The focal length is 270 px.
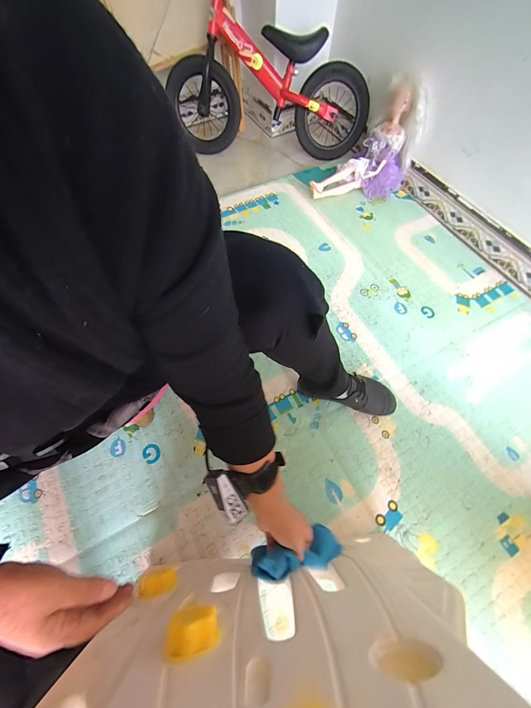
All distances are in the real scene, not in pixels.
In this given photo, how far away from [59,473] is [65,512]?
0.276ft

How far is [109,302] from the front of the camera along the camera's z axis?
0.134 metres

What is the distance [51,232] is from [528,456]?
0.947m

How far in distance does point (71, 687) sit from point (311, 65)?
4.906ft

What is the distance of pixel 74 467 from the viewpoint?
0.615 metres

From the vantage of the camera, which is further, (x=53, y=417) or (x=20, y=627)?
(x=20, y=627)

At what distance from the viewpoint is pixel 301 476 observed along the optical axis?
24.55 inches

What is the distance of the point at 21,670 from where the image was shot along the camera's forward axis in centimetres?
35.9

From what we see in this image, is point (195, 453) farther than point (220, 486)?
Yes

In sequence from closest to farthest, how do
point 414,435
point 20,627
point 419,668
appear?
point 419,668
point 20,627
point 414,435

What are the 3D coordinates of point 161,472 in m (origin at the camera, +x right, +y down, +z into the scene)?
(-0.240, 0.274, 0.620)

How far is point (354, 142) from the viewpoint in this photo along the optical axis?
1123 millimetres

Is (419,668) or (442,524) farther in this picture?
(442,524)

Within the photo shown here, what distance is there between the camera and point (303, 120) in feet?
3.677

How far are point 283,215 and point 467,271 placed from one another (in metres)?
0.661

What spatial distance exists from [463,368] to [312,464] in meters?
0.505

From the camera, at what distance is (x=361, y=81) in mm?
1018

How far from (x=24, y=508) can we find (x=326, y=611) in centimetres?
66.1

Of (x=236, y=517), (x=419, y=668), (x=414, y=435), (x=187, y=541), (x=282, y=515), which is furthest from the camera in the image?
(x=414, y=435)

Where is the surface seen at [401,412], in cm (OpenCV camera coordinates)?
(34.7, 15.0, 69.0)

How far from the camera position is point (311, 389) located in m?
0.639

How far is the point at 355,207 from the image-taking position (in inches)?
40.63

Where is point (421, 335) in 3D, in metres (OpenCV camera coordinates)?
(0.465, -0.055, 0.803)
